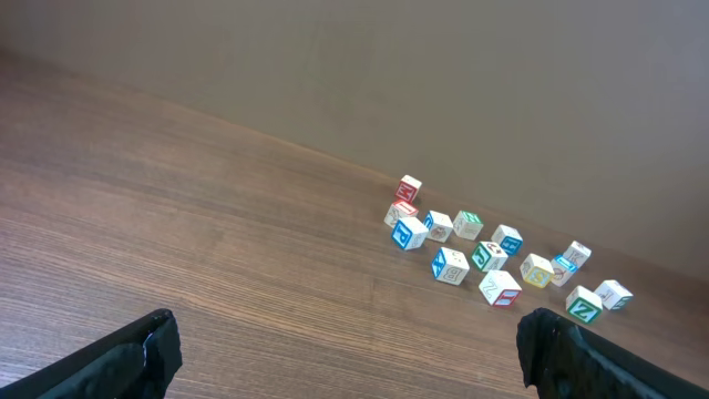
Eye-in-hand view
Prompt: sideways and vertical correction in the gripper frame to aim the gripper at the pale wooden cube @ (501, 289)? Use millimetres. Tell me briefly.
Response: Shift 168 mm right and 202 mm down.

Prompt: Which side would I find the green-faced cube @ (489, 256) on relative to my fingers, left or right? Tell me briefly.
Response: I'm going with right.

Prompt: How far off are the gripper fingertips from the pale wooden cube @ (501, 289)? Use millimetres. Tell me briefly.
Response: 366 mm.

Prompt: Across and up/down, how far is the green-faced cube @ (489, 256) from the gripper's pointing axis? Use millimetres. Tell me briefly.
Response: The gripper should go 174 mm right and 200 mm down.

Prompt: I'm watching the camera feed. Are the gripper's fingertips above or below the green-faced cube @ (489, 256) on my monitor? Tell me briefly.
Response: The gripper's fingertips appear below the green-faced cube @ (489, 256) in the picture.

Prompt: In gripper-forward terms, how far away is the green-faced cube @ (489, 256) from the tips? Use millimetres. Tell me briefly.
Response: Close to 318 mm.

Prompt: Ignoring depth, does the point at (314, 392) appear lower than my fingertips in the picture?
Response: Yes.

